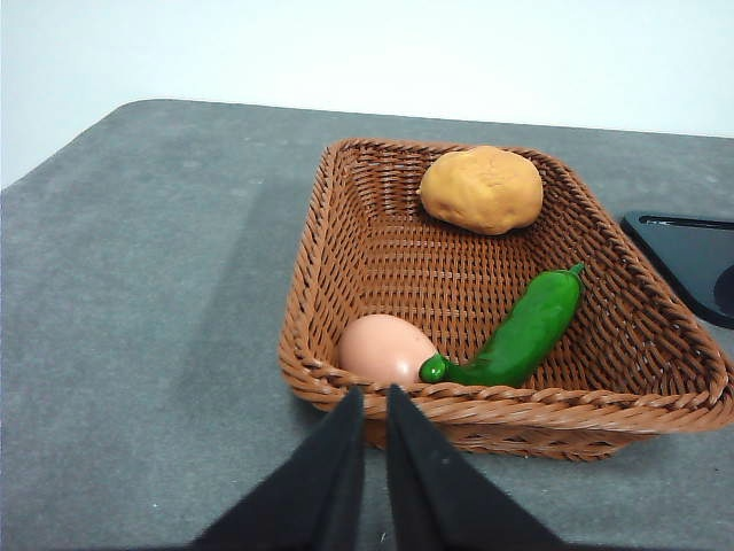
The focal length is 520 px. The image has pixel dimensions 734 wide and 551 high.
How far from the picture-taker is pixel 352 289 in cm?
32.7

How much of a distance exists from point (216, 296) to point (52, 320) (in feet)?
0.309

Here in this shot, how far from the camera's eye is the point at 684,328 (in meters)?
0.248

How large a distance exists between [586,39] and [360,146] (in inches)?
16.77

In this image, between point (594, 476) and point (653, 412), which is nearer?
point (653, 412)

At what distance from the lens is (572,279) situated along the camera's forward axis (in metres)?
0.313

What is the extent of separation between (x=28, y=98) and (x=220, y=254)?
19.12 inches

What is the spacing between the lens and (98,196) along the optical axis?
17.75 inches

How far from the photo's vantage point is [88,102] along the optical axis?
0.686 metres

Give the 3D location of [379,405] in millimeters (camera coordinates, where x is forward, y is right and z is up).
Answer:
(195, 1, -48)

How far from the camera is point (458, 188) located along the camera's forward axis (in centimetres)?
38.3

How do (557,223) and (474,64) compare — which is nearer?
(557,223)

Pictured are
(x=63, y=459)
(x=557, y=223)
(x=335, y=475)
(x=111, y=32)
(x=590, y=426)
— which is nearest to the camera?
(x=335, y=475)

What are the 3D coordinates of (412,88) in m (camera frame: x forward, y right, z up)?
(0.706, 0.050, 0.254)

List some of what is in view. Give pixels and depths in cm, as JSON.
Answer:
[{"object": "tray", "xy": [689, 260], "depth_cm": 43.0}, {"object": "orange-yellow bun", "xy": [482, 189], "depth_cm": 37.8}, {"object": "wicker basket", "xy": [344, 253], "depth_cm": 33.4}, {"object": "pale egg", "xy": [384, 349], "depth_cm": 24.2}, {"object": "green pepper", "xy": [522, 327], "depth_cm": 28.1}]

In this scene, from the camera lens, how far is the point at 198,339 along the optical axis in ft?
1.017

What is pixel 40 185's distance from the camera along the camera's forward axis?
18.10 inches

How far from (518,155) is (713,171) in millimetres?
367
